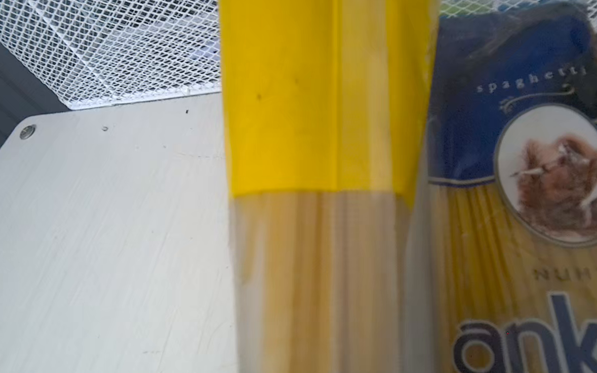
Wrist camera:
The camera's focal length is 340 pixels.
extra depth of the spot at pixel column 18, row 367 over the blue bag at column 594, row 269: 80 mm
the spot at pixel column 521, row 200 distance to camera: 113 mm
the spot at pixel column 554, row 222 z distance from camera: 105 mm
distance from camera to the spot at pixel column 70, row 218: 222 mm
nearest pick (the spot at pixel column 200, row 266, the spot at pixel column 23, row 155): the spot at pixel column 200, row 266
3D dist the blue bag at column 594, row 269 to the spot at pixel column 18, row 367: 245 mm
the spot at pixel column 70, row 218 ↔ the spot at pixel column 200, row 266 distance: 105 mm
